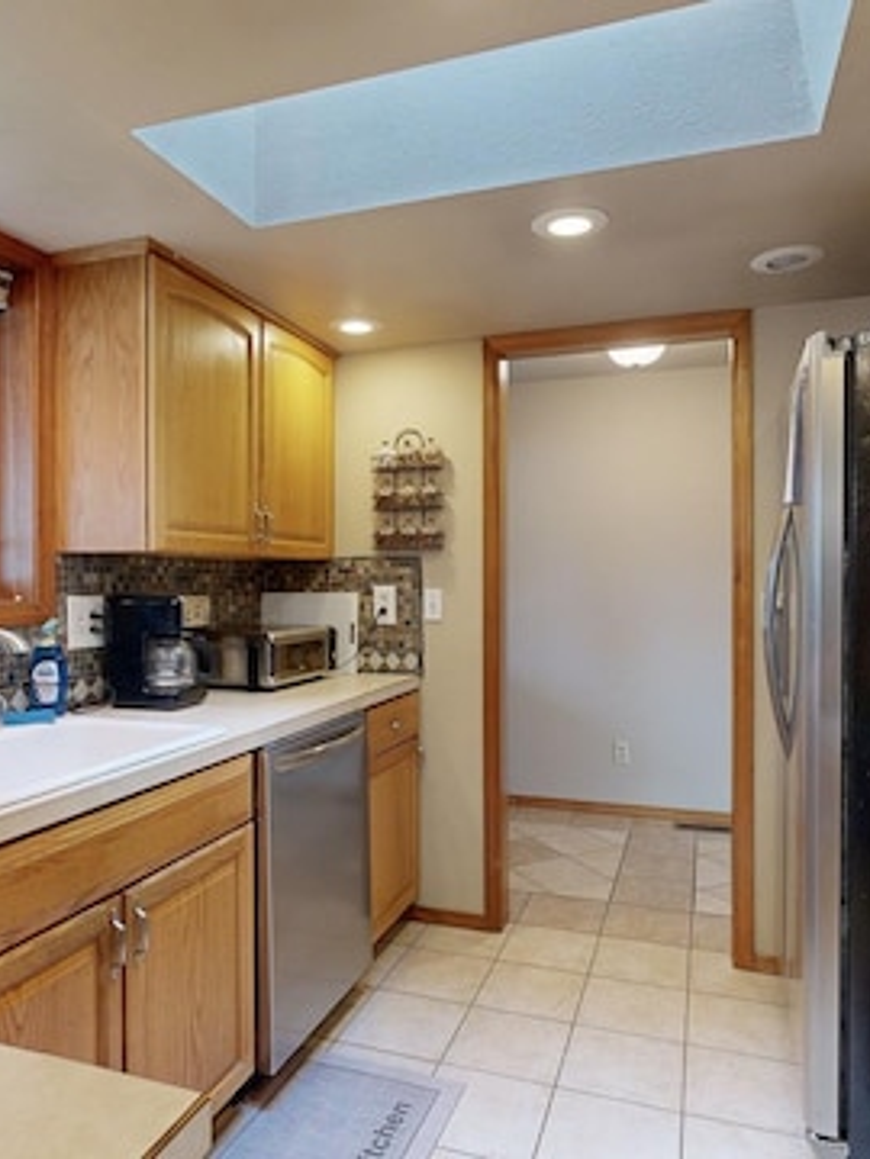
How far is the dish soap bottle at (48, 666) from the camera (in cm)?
202.5
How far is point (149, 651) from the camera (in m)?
2.22
